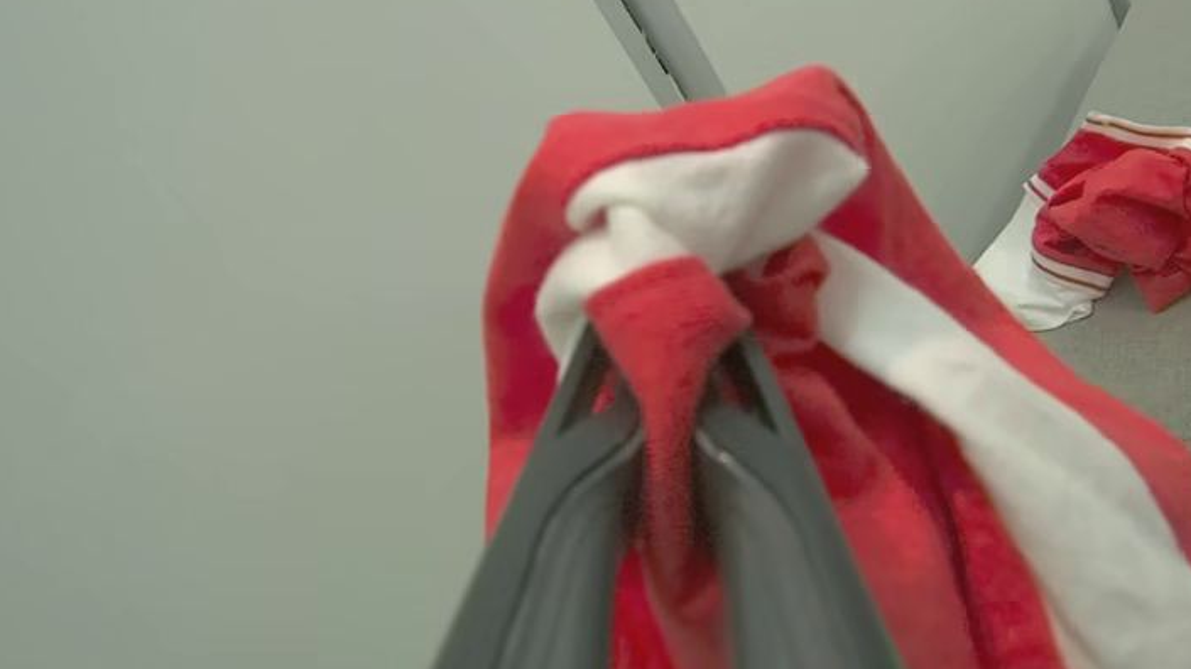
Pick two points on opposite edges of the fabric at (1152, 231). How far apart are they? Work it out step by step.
Real span ≈ 12.1 cm
Opposite edges: (1152, 127), (1153, 311)
Span in the image = √((1153 - 1152)² + (311 - 127)²) = 184 px
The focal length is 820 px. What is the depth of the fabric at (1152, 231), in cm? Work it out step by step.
Depth = focal length × real span / span in the image = 820 × 12.1 / 184 = 53.9 cm
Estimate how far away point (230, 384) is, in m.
0.517
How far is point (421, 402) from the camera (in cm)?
60.2
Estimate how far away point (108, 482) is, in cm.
47.0
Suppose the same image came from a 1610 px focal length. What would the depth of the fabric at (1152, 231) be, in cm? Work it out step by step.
Depth = focal length × real span / span in the image = 1610 × 12.1 / 184 = 105.9 cm
